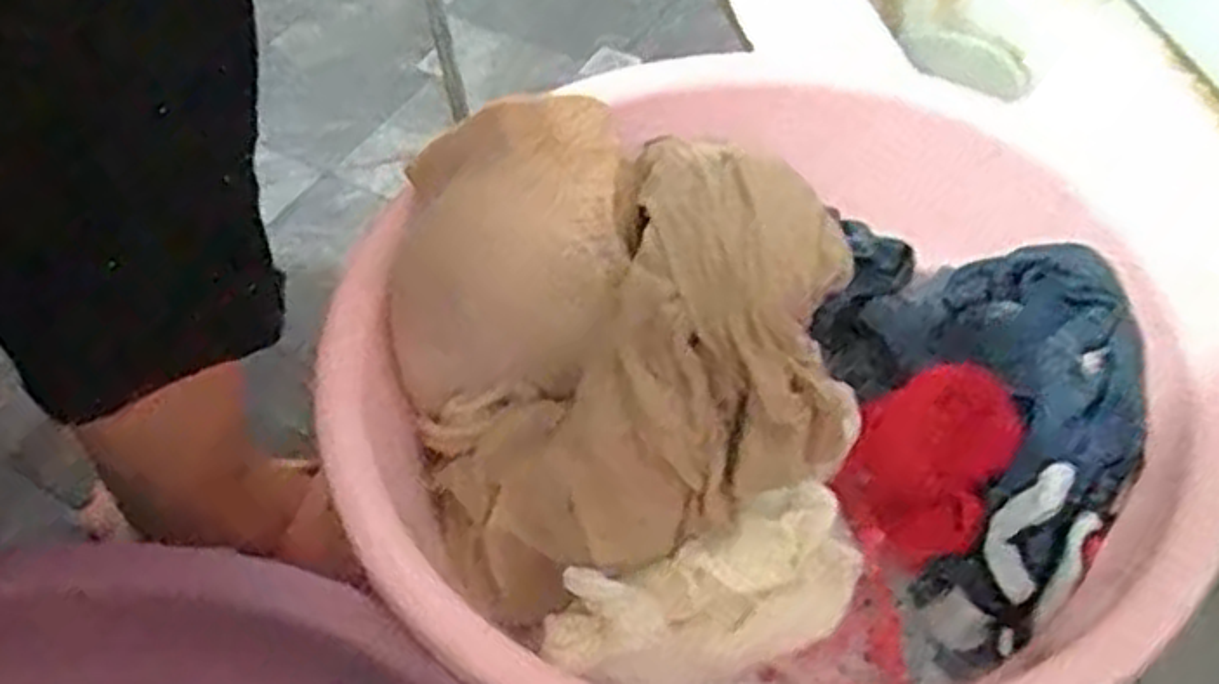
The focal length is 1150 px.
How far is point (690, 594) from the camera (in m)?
0.434
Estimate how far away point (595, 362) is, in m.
0.417
